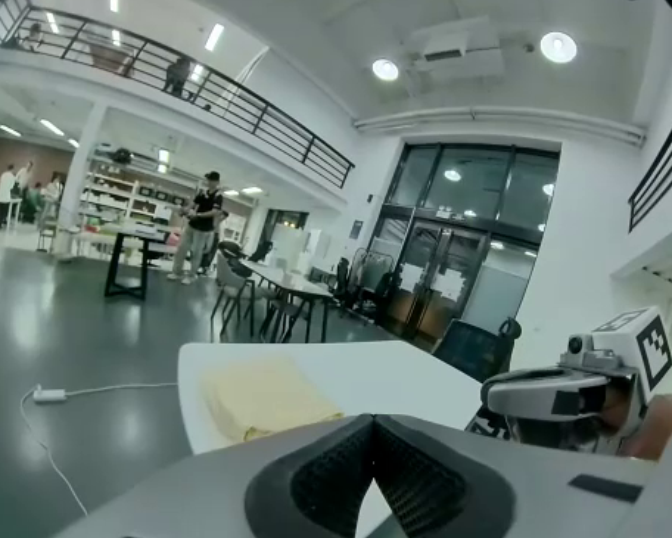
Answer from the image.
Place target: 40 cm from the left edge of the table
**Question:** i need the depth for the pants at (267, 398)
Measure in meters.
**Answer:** Depth: 0.42m.

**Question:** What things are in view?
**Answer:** Tables, chairs, people, glass doors, a folded cloth, railings

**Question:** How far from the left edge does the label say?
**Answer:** The label says 40 cm.

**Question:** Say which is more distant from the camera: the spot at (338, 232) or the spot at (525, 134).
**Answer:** The spot at (338, 232) is more distant.

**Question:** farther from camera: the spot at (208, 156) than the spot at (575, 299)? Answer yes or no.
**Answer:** Yes

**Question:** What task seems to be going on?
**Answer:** The gripper seems to be folding or handling a cloth on a table.

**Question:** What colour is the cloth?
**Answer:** The cloth is pale yellow.

